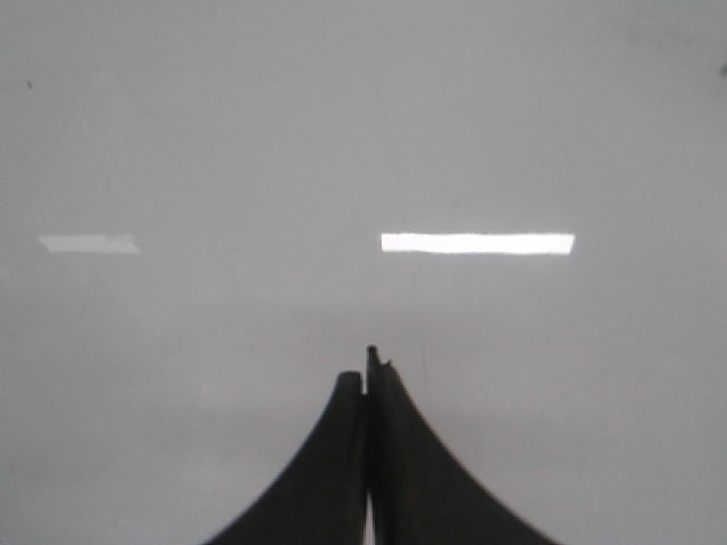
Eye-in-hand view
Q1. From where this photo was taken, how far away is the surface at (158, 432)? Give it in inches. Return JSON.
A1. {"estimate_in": 13.7}

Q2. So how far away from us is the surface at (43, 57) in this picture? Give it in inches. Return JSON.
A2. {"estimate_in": 14.5}

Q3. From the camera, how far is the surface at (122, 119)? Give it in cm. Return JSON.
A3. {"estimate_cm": 35.9}

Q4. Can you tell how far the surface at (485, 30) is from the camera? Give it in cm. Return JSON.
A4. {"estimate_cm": 32.8}

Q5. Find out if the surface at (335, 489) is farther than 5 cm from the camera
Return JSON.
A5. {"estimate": true}

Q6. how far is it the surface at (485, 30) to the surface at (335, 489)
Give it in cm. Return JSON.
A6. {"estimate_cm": 31.2}

